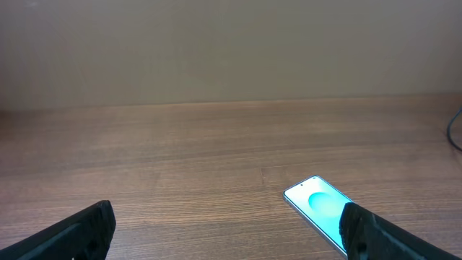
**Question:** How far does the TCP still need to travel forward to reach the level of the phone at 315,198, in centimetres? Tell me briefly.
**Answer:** Roughly 17.1 cm ahead of the tips.

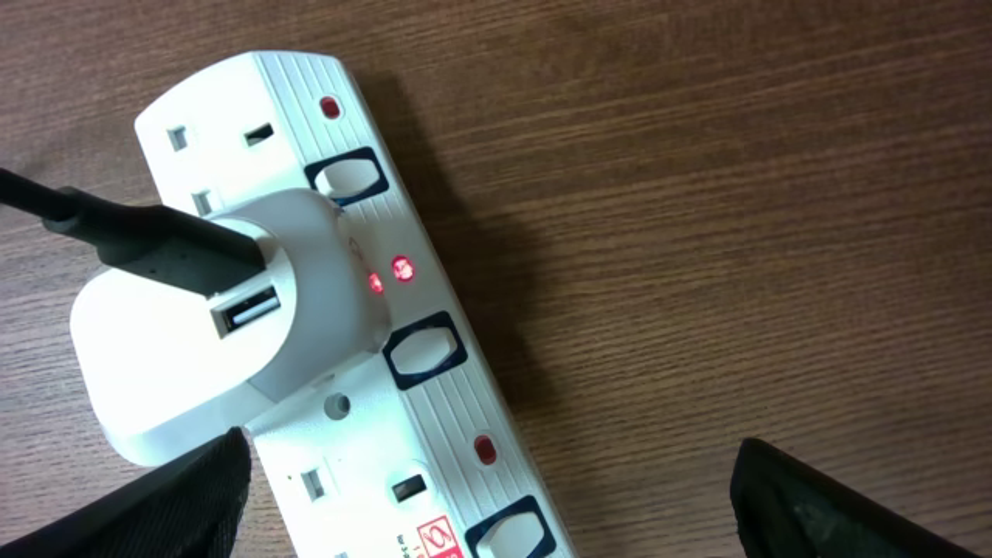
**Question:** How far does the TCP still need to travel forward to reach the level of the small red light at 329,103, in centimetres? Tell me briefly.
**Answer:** Roughly 8.6 cm ahead of the tips.

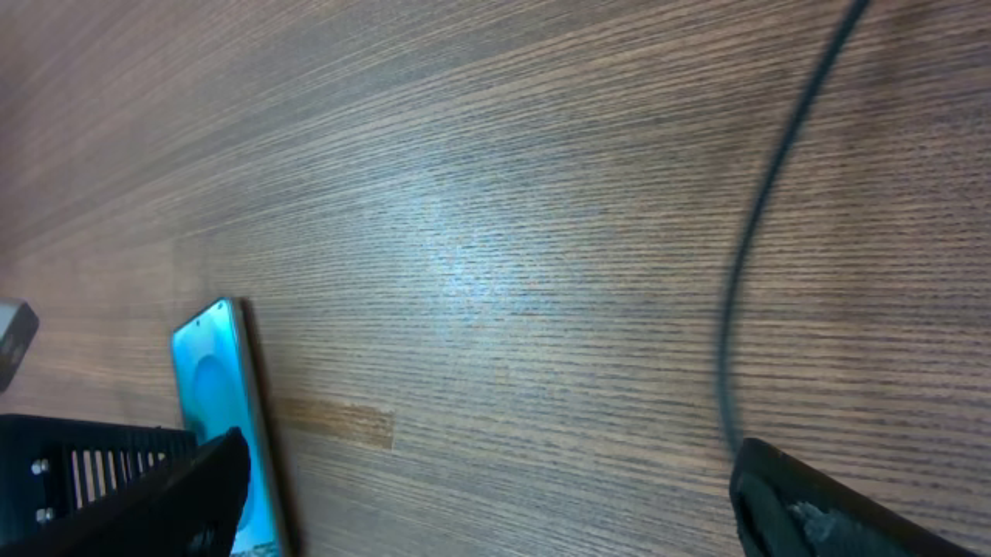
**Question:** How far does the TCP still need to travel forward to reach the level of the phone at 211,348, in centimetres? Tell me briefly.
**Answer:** Roughly 15.7 cm ahead of the tips.

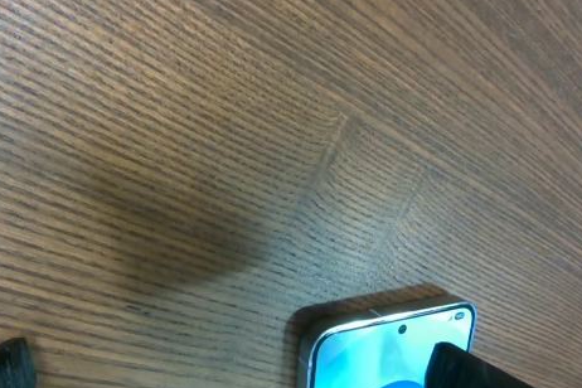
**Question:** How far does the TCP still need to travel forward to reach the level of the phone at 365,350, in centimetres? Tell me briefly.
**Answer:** Roughly 2.8 cm ahead of the tips.

